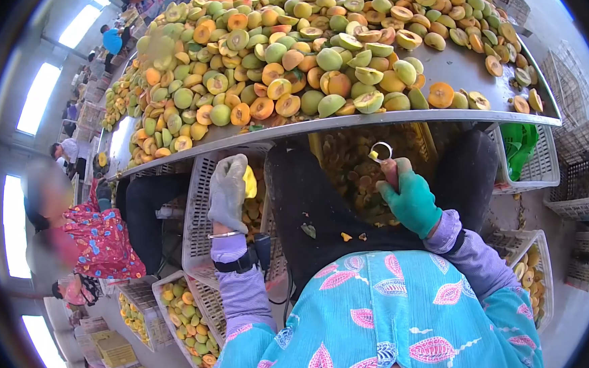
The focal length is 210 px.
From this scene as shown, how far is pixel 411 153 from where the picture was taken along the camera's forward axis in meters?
0.52

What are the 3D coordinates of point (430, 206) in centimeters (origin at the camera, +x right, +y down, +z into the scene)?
(20.3, 3.3, 26.0)

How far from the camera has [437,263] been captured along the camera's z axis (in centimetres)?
22.2

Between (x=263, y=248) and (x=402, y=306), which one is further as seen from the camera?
(x=263, y=248)

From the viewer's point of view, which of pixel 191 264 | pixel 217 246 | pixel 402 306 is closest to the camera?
pixel 402 306

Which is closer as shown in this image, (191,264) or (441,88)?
(441,88)

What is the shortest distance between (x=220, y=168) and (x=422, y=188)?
343 millimetres

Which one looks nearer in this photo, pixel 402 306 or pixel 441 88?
pixel 402 306

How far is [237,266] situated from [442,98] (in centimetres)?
51.0

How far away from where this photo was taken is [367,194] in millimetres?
531

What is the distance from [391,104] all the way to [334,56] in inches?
6.26

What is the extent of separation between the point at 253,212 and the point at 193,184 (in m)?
0.25

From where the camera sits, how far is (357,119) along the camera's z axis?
366 millimetres

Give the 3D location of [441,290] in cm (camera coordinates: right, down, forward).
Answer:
(18.1, 13.2, 18.2)

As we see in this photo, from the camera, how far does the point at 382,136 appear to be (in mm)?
586

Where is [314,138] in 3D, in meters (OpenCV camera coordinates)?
(0.057, -0.131, 0.588)

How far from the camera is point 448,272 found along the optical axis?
0.680 ft

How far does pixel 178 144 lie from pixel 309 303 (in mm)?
552

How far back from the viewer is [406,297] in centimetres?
18.6

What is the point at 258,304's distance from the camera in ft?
1.04

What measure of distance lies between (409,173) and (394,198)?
46mm

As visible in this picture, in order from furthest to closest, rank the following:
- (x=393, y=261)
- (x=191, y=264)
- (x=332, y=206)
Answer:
(x=191, y=264) > (x=332, y=206) > (x=393, y=261)

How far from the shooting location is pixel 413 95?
333 mm
